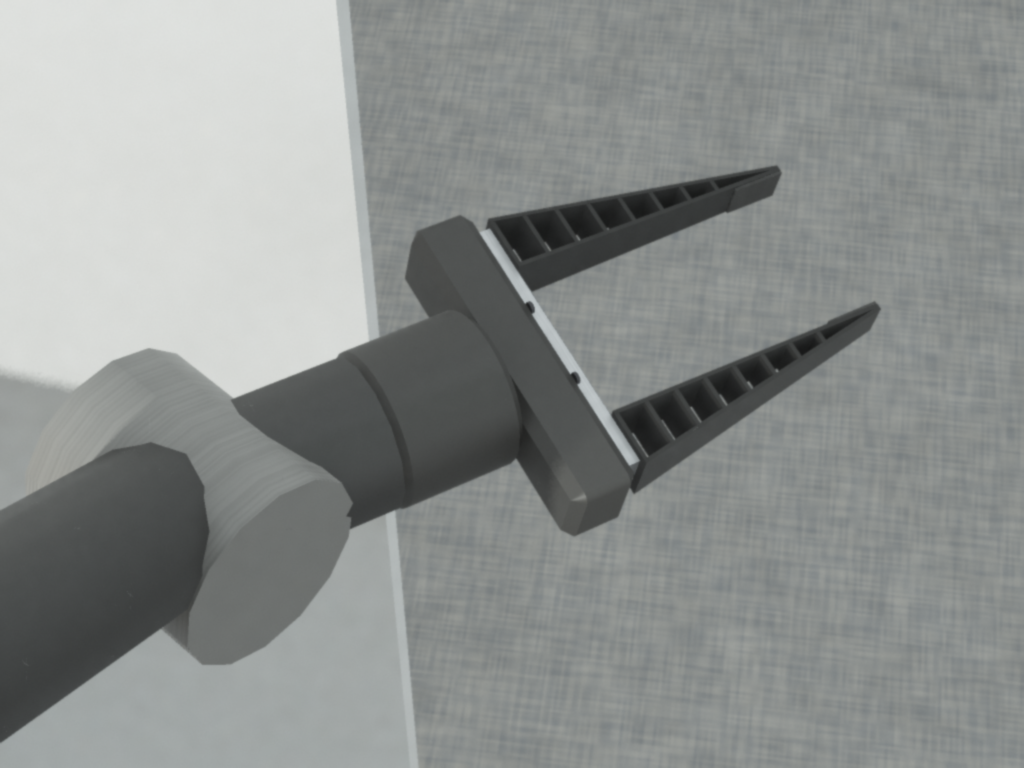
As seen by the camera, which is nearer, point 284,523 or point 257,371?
point 284,523

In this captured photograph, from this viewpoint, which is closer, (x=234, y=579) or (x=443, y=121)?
(x=234, y=579)

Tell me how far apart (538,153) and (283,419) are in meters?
1.434

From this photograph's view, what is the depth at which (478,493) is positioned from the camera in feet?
6.355

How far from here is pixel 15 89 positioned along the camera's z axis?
2.973 ft

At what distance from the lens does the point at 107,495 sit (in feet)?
2.312

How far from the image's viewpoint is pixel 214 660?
2.521 feet

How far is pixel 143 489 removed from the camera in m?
0.718

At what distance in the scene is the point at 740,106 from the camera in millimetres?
2219

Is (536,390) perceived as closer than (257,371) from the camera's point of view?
Yes

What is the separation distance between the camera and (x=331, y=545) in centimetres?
78.8

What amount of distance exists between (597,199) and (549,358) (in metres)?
0.081

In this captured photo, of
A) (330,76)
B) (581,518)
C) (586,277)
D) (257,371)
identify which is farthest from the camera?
(586,277)

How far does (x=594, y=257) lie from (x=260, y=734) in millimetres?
550

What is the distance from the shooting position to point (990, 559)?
1.890m

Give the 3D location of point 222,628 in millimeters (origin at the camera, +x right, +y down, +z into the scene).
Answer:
(-99, 83, 760)

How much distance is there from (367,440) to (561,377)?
0.267 feet

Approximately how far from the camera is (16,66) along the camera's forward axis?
89.5cm

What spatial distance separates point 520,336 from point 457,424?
0.165 ft

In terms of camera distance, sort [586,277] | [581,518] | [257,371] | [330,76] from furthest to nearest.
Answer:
[586,277], [257,371], [330,76], [581,518]

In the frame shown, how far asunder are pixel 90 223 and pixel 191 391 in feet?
0.720

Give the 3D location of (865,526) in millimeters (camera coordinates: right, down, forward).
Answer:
(303, 122, 1912)

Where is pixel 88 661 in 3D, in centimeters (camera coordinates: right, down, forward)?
(-12.7, 8.3, 66.9)
